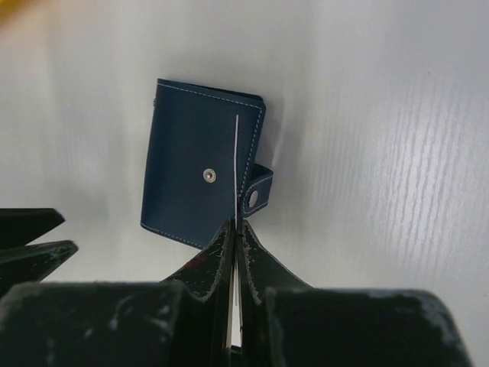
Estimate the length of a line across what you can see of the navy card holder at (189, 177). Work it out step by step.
Real span ≈ 8.4 cm
Opposite edges: (146, 159), (272, 176)
Span in the image = sqrt((272 - 146)^2 + (176 - 159)^2) = 127 px
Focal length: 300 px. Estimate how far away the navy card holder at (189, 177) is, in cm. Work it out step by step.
Distance = focal length * real span / span in the image = 300 * 8.4 / 127 = 19.8 cm
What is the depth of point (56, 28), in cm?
22.3
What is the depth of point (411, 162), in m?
0.170
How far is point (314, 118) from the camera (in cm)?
18.1
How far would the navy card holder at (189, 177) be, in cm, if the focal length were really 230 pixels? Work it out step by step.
Distance = focal length * real span / span in the image = 230 * 8.4 / 127 = 15.2 cm
